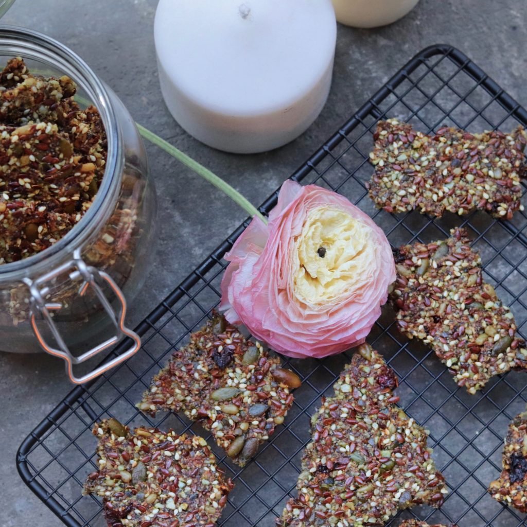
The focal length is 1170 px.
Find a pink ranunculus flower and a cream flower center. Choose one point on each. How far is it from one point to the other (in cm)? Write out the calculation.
Pink ranunculus flower: at (308, 274), depth: about 46.2 cm
Cream flower center: at (330, 256), depth: about 46.1 cm
Gap across the image: about 1.1 cm
Depth gap = 46.2 - 46.1 = 0.1 cm
Distance = sqrt(gap across the image^2 + depth gap^2) = sqrt(1.1^2 + 0.1^2) = 1.1 cm
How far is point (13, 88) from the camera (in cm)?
42.9
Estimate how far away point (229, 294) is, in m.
0.470
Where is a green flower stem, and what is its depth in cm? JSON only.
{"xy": [195, 168], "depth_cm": 47.5}
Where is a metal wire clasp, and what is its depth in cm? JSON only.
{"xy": [115, 317], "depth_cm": 42.1}
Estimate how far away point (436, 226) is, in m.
0.503
